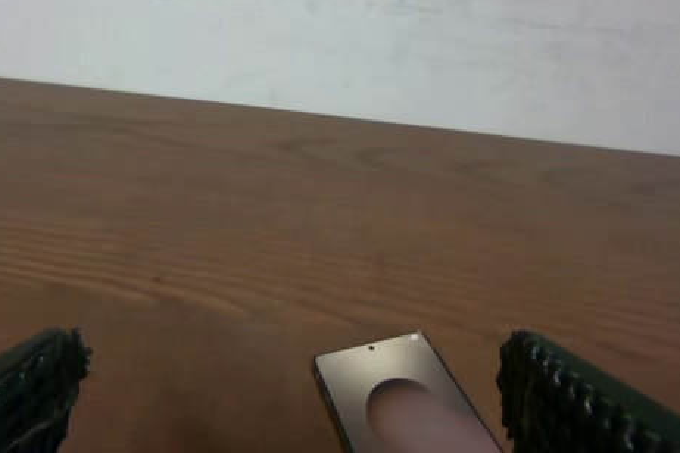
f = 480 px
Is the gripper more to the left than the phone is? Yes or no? yes
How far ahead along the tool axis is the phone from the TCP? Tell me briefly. Approx. 107 mm.
